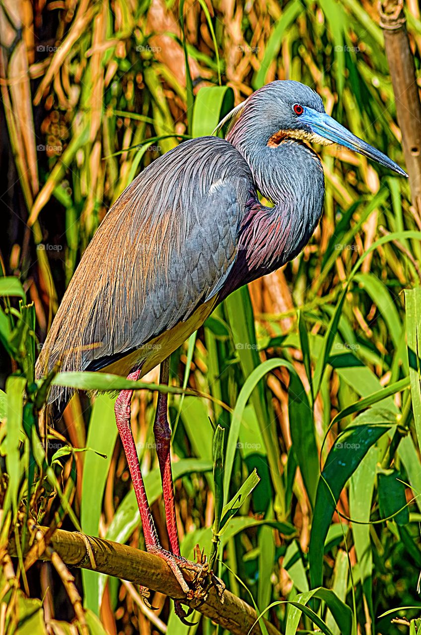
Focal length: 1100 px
- From this vantage point, how far off is the green leaf at pixel (97, 484)?
- Around 906 mm.
- the depth at the heron at pixel (192, 260)?
- About 851 mm.
